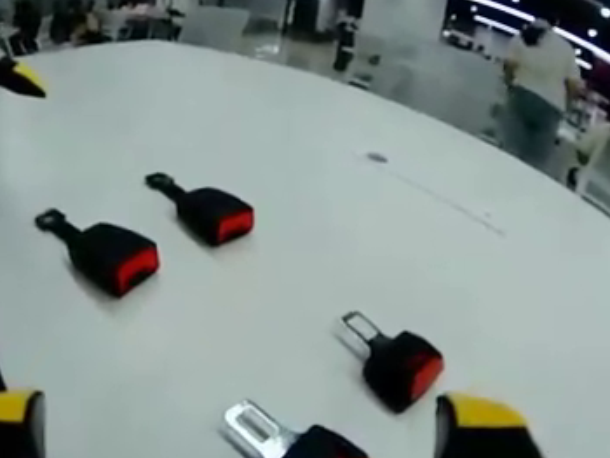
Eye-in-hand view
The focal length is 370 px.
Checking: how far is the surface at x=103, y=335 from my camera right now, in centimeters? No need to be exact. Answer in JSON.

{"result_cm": 22}

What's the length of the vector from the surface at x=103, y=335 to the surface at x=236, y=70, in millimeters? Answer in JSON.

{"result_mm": 1055}

